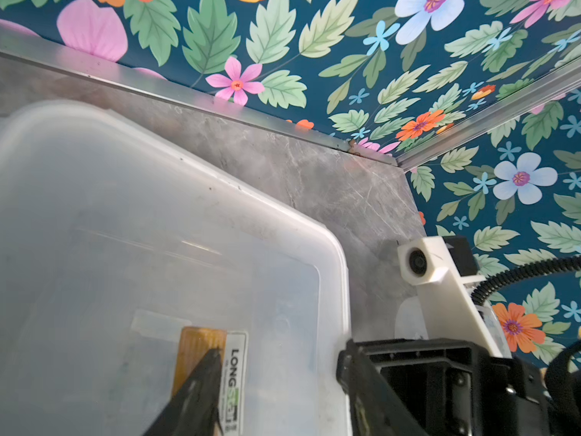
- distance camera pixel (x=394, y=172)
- It's about 52.8cm away.
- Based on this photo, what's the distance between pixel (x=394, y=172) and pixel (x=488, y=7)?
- That's roughly 27.9cm.
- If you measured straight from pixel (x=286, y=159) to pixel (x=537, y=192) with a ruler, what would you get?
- Somewhere around 47.8cm.
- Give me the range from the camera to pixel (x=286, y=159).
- 33.1cm, roughly.
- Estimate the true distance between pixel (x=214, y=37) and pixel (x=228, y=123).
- Best guess: 7.8cm.
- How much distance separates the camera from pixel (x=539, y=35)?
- Depth: 34.0cm.
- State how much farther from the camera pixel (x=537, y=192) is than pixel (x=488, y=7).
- Just about 19.0cm.
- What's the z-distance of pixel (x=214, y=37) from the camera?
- Somewhere near 23.4cm.
